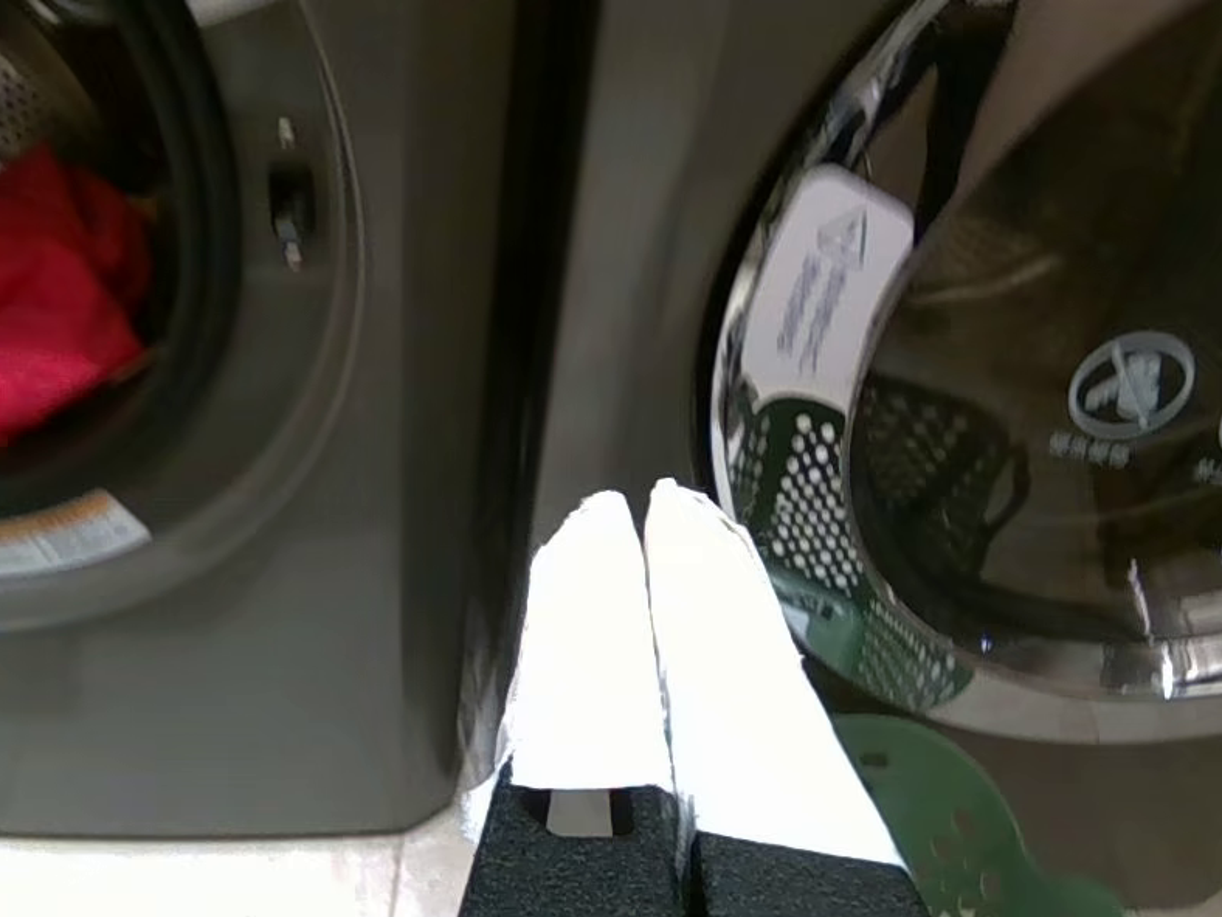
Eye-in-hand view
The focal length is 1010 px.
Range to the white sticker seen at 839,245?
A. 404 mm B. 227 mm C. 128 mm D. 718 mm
A

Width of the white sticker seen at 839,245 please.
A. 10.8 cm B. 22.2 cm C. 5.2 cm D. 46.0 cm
C

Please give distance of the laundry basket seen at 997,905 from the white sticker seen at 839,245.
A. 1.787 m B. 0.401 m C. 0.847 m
B

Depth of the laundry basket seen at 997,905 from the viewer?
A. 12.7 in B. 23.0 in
B

